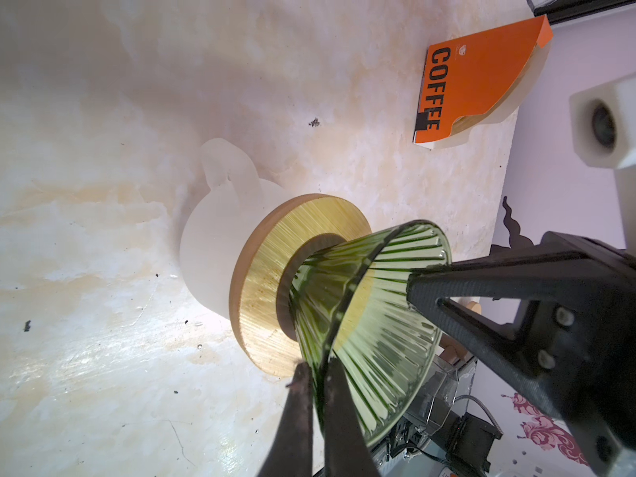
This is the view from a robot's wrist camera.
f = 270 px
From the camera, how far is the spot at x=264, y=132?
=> ~21 centimeters
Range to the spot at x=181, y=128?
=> ~18 centimeters
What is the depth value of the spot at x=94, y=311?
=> ~17 centimeters
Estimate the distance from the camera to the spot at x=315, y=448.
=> ~36 centimeters
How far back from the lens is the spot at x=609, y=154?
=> ~10 centimeters
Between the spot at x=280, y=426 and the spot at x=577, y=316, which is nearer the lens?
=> the spot at x=280, y=426
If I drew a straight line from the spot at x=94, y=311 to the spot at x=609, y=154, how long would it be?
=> ~27 centimeters
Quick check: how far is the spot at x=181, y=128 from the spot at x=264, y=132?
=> ~6 centimeters
